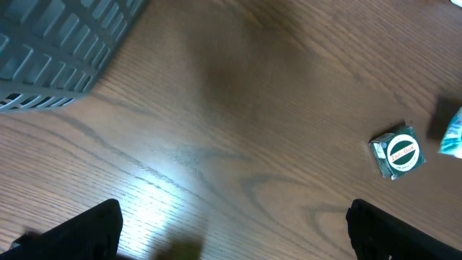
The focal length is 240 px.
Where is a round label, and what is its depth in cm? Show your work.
Position in the image: (403, 151)
Endpoints: (403, 134), (403, 171)
Size in the image = 171 − 134 = 37 px
True size ≈ 5.6 cm
Distance from the camera = focal length × true size ÷ size in the image = 240 × 5.6 ÷ 37 = 36.3 cm
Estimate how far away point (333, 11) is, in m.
0.357
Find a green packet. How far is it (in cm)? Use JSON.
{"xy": [451, 143], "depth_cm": 34.6}
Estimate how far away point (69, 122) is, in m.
0.304
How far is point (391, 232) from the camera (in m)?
0.069
